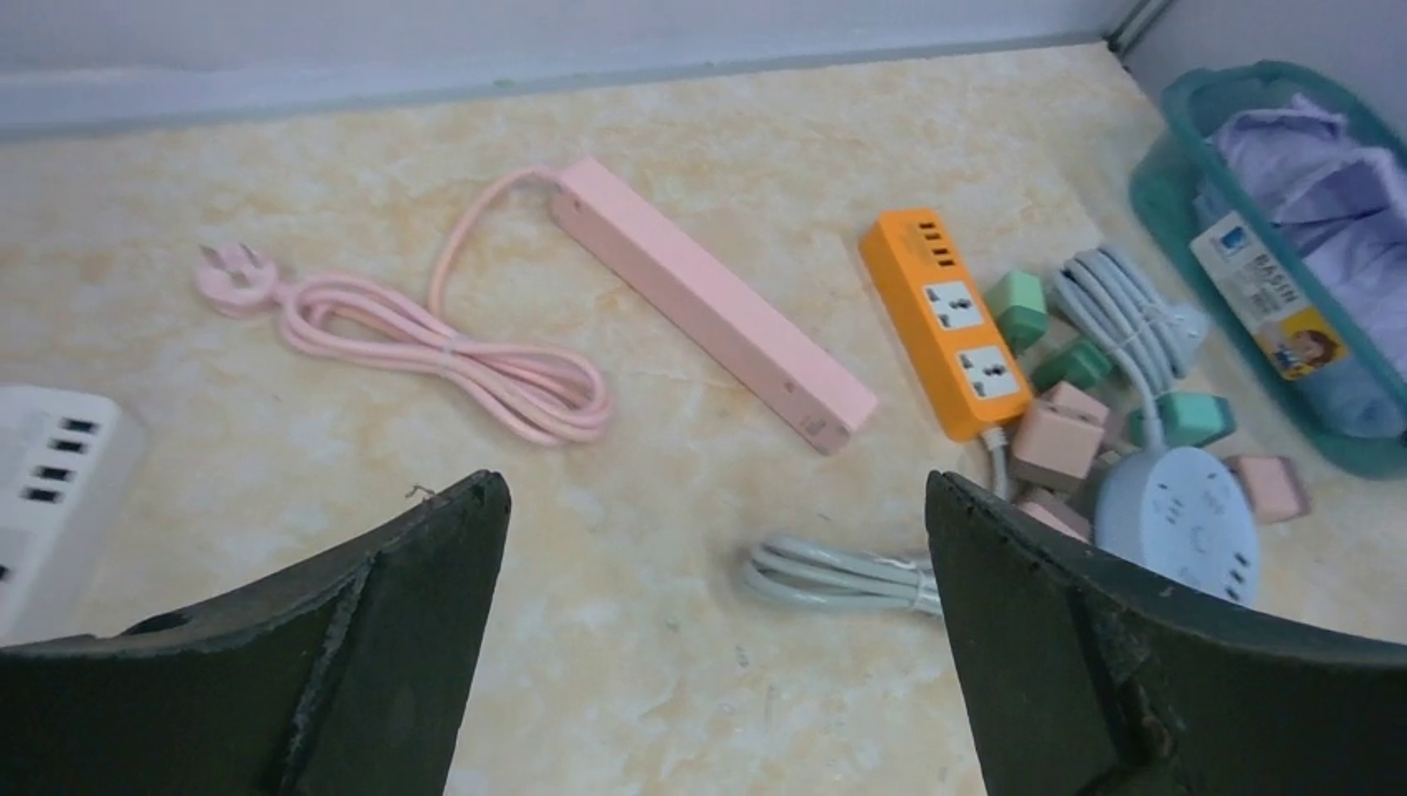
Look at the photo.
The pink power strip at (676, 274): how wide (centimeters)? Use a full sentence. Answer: The real-world width of the pink power strip at (676, 274) is close to 4.4 centimeters.
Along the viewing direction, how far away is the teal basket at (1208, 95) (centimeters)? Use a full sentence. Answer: In this image, the depth of the teal basket at (1208, 95) is roughly 57.4 centimeters.
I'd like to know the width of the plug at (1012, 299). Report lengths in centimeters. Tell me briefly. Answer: The true width of the plug at (1012, 299) is 3.5 centimeters.
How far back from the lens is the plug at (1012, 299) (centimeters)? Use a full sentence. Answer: Measured from the camera, the plug at (1012, 299) is 46.0 centimeters away.
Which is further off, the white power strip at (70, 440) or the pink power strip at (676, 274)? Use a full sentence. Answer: Of the pair the white power strip at (70, 440) and the pink power strip at (676, 274), the one farther out is the pink power strip.
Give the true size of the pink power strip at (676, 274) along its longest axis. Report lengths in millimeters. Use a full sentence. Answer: The length of the pink power strip at (676, 274) is about 223 millimeters.
